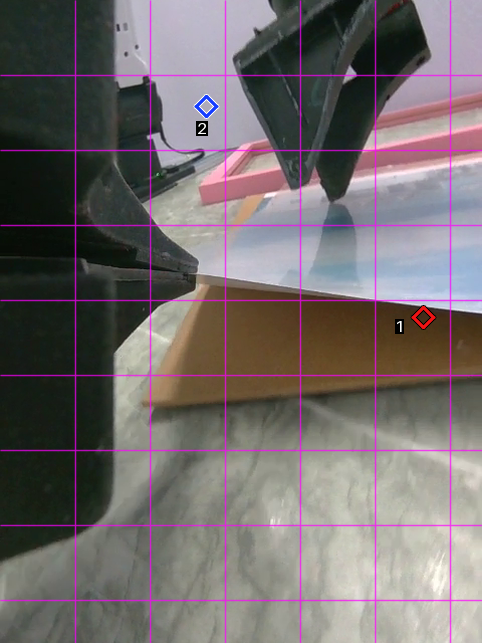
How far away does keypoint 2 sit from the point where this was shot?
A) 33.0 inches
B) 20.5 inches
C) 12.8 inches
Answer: A
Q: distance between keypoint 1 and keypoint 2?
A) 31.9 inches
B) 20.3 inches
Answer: A
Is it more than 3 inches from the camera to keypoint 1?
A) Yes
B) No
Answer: A
